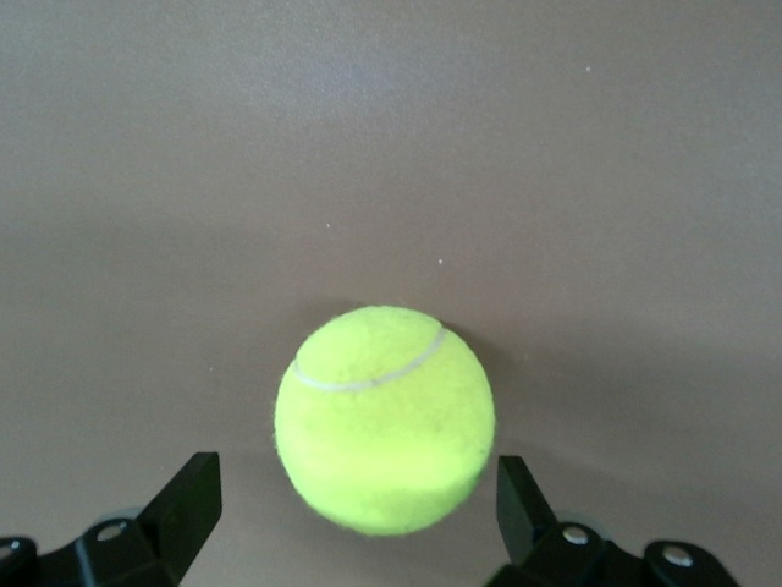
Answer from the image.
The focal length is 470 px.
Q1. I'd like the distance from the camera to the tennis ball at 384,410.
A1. The camera is 14 cm from the tennis ball at 384,410.

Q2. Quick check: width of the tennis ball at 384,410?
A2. I'd say 7 cm.

